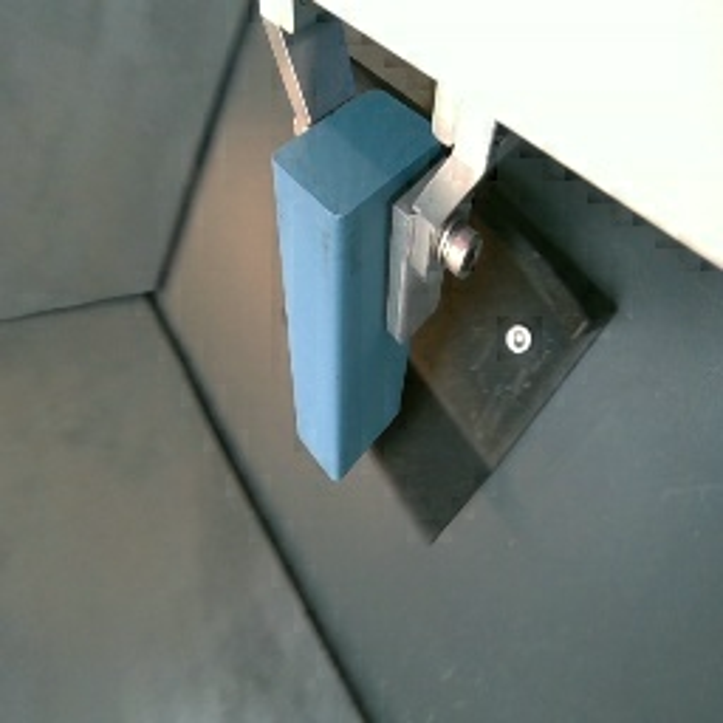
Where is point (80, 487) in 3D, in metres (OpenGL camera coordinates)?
(-0.204, -0.071, -0.326)

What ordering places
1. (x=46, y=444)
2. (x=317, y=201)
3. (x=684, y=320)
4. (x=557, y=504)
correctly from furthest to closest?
(x=46, y=444) → (x=557, y=504) → (x=684, y=320) → (x=317, y=201)

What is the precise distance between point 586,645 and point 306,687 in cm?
16.6

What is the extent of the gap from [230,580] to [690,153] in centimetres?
30.4

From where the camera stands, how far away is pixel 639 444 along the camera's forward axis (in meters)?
0.181

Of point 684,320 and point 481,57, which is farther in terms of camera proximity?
point 684,320

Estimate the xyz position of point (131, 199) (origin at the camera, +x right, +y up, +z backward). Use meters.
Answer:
(-0.173, 0.095, -0.341)

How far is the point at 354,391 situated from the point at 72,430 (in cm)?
29.0

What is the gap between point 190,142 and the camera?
0.324 metres

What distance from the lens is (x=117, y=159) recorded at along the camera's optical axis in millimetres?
327

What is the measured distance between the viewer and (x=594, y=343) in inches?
7.41

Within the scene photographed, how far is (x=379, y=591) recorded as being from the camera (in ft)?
0.873

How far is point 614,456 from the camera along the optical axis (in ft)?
0.614

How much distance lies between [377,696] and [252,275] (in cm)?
22.3

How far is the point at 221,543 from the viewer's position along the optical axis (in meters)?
0.308

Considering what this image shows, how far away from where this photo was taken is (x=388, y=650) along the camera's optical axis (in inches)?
10.45

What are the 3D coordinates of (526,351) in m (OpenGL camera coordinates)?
(0.078, 0.003, -0.198)

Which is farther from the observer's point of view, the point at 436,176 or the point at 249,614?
the point at 249,614

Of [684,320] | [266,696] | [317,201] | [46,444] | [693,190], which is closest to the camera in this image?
[693,190]

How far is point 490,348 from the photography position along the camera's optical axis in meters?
0.208

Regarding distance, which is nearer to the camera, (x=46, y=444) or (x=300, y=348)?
(x=300, y=348)

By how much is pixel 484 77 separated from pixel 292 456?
0.817ft

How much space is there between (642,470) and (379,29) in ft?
0.555
